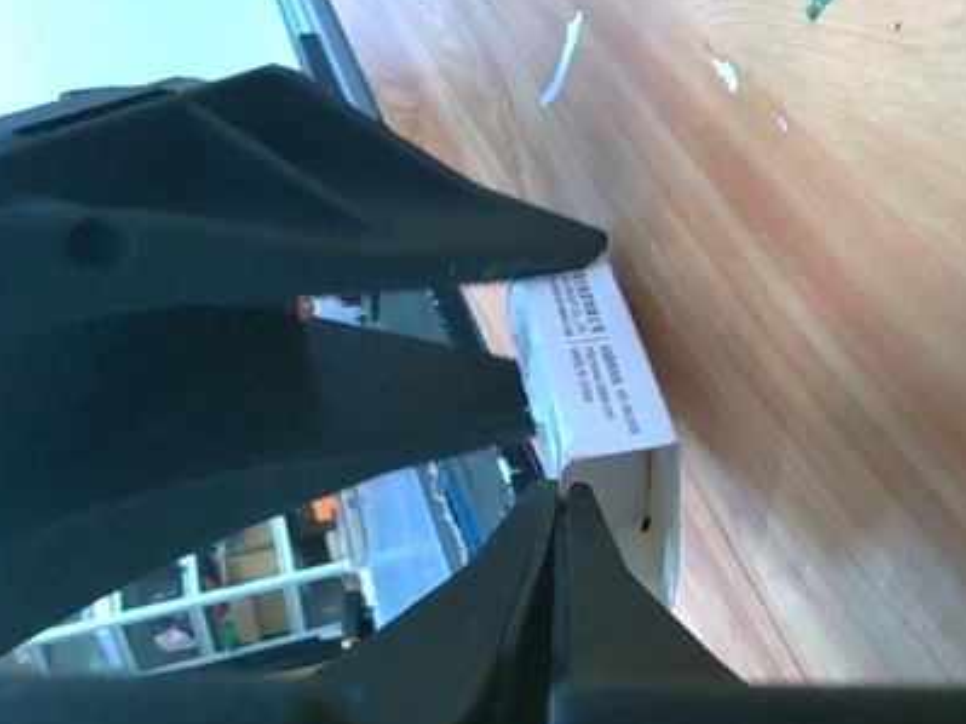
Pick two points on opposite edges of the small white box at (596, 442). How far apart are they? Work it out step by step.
True span ≈ 1.9 cm
Endpoints: (547, 457), (672, 421)
Span in the image = sqrt((672 - 547)^2 + (457 - 421)^2) = 130 px
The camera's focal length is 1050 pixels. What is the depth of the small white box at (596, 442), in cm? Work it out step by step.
Distance = focal length * true span / span in the image = 1050 * 1.9 / 130 = 15.3 cm
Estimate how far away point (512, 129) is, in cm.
24.7
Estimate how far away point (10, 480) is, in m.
0.175
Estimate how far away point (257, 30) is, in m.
0.785
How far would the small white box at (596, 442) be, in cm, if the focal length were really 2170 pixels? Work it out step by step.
Distance = focal length * true span / span in the image = 2170 * 1.9 / 130 = 31.7 cm
